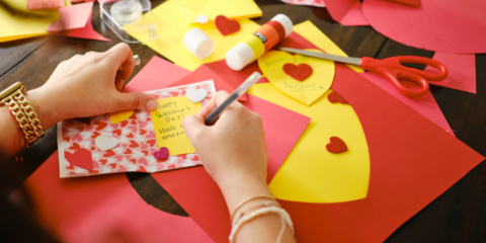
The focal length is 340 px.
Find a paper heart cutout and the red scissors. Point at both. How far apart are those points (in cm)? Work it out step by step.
Paper heart cutout: at (291, 83), depth ≈ 37.9 cm
Red scissors: at (391, 70), depth ≈ 38.6 cm
Difference in the image plane ≈ 11.7 cm
Depth difference = 38.6 - 37.9 = 0.7 cm
Straight-line distance = √(difference in the image plane² + depth difference²) = √(11.7² + 0.7²) = 11.7 cm
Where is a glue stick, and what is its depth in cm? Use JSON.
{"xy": [259, 42], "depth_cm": 38.1}
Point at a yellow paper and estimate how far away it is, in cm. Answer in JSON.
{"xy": [314, 155], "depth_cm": 33.0}
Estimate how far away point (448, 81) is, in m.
0.390
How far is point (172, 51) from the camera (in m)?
0.392
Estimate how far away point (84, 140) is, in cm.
30.7
